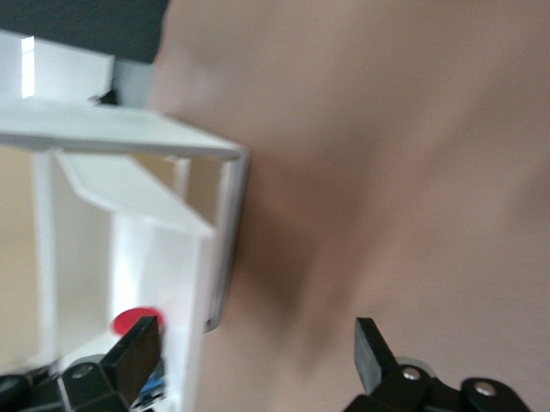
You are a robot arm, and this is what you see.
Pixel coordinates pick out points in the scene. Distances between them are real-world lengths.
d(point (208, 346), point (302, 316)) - 25.7 cm
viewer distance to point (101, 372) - 10.4 cm
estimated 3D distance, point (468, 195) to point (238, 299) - 33.2 cm
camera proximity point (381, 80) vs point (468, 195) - Point (468, 195)
